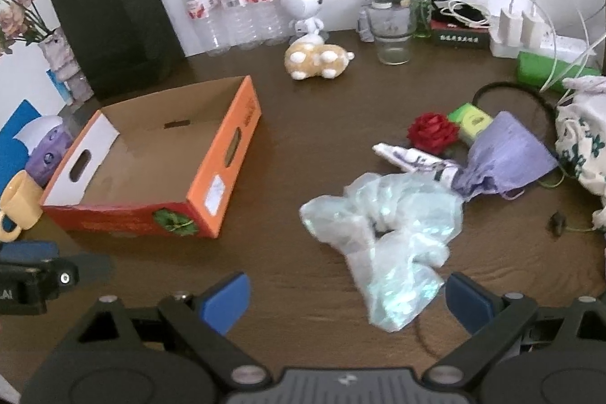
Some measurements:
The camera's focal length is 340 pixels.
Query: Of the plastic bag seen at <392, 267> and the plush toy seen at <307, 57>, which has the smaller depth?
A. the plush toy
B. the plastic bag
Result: B. the plastic bag
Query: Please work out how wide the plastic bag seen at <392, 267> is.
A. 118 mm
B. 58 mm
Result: A. 118 mm
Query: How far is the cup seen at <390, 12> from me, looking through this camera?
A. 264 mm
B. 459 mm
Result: B. 459 mm
